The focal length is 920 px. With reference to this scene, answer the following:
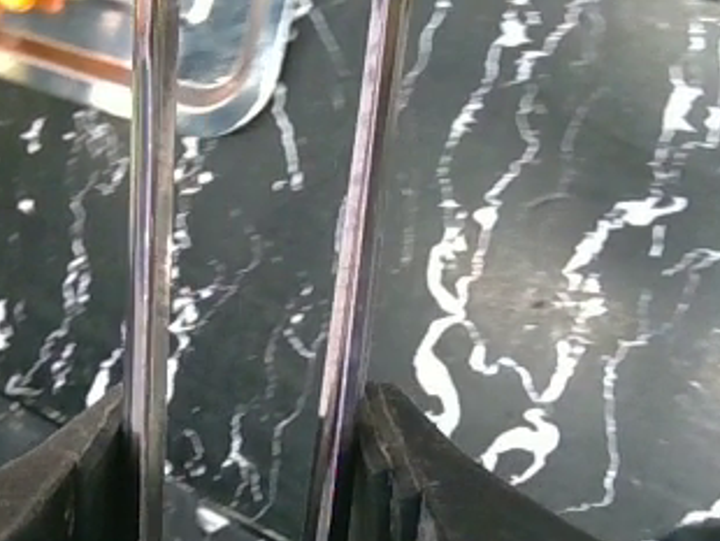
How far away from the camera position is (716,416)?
34.8cm

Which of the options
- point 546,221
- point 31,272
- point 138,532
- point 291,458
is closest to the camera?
point 138,532

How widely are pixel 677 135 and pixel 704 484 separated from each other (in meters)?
0.132

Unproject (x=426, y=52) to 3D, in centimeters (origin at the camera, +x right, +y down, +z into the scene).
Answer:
(2.5, -8.4, 35.6)

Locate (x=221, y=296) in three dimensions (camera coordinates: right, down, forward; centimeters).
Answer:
(-6.2, 1.1, 40.5)

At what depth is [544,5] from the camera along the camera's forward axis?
34.0 centimetres

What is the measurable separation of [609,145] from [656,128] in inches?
0.66

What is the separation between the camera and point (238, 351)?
0.408m

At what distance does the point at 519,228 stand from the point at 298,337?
10.6cm

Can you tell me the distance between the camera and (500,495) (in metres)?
0.094

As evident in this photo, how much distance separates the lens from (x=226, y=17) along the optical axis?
1.245 ft

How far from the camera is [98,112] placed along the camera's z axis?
40.8 cm

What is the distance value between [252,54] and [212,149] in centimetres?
4.6

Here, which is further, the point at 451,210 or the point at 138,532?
the point at 451,210

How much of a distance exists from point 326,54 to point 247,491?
0.200m

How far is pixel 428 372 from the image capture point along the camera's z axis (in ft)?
1.249

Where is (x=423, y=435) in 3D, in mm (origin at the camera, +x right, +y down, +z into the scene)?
(8, 20, 113)

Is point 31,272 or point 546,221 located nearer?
point 546,221

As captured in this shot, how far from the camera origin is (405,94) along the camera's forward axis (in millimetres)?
361

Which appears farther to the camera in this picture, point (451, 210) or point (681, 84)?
point (451, 210)

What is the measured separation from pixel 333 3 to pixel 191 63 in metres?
0.068

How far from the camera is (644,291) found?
1.141ft

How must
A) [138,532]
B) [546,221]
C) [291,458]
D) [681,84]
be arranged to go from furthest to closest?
[291,458] → [546,221] → [681,84] → [138,532]
